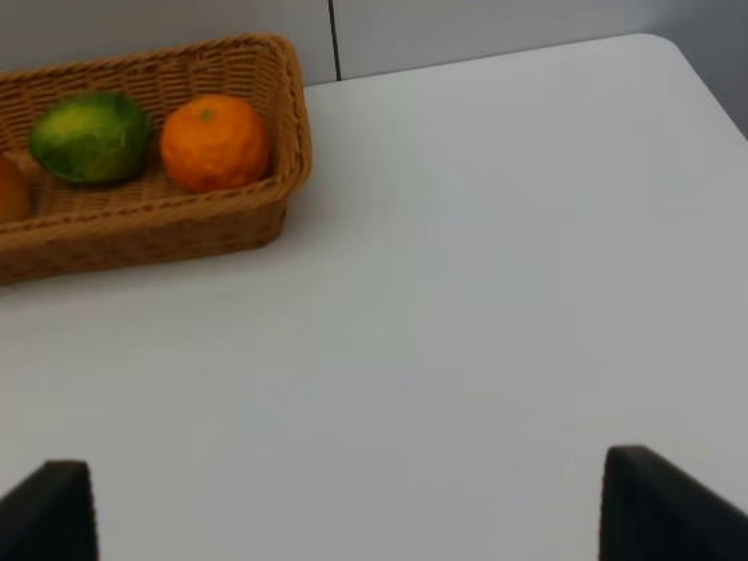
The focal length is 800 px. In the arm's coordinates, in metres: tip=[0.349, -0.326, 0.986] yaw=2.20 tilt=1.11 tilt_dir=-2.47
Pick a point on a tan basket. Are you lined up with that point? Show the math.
Tan basket: at (94, 238)
Where the gripper would land if it went straight down: below the image
Offset right in the image ≈ -0.169 m
Offset up in the image ≈ 0.306 m
Image right, in the arm's axes = (cos(yaw), sin(yaw)) = (cos(2.20), sin(2.20)) = (-0.589, 0.808)
Image up, in the arm's axes = (-sin(yaw), cos(yaw)) = (-0.808, -0.589)
Move = offset right · image right + offset up · image up = -0.169 · (-0.589, 0.808) + 0.306 · (-0.808, -0.589) = (-0.148, -0.317) m
Target = tip + move = (0.349, -0.326) + (-0.148, -0.317) = (0.201, -0.643) m
Distance to move = √((-0.148)² + (-0.317)²) = 0.350 m
Lined up (within 0.02 m)? 0.350 ≥ 0.02, so no
